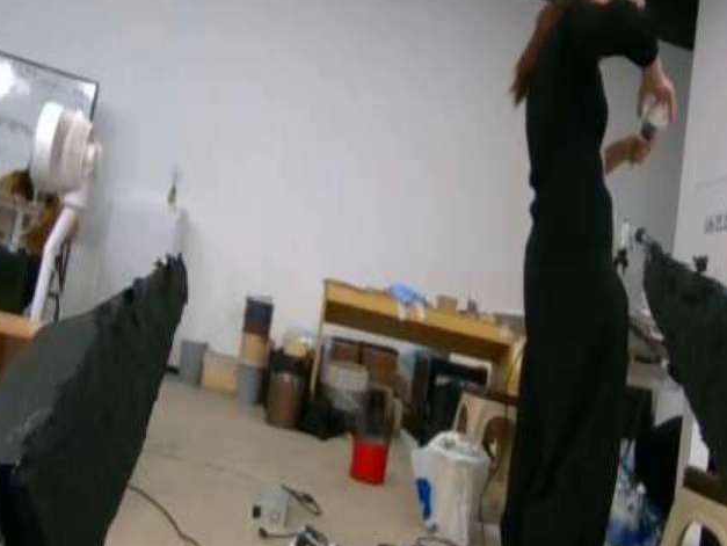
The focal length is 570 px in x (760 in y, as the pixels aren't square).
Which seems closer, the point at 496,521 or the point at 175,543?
the point at 175,543

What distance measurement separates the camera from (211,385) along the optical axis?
4433 mm

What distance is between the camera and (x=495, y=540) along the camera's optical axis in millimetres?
2352

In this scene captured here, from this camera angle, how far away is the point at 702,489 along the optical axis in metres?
1.286

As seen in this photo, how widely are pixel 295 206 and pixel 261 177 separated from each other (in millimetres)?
346

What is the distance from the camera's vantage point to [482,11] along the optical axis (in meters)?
5.359

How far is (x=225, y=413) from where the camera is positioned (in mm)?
3738

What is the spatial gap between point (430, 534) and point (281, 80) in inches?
141.81

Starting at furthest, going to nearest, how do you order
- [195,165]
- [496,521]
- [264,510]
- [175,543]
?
1. [195,165]
2. [496,521]
3. [264,510]
4. [175,543]

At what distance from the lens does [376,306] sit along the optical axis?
385.7 centimetres

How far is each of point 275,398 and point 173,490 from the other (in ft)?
5.246

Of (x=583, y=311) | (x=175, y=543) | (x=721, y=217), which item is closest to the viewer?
(x=583, y=311)

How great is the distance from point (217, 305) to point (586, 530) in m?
4.004

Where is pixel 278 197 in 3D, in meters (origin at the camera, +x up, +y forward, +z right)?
(0.501, 4.960, -0.744)

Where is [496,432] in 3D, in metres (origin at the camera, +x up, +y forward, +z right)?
(-0.603, 2.825, 0.670)

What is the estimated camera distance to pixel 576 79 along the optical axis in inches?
51.36

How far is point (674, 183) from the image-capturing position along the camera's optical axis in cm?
546.4

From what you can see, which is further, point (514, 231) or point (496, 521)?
point (514, 231)

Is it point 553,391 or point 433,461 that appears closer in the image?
point 553,391

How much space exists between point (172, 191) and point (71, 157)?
8.280 ft

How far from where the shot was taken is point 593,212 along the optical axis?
49.76 inches

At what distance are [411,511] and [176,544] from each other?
115.3 cm

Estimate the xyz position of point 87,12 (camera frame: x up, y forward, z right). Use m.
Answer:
(1.661, 4.804, -2.340)
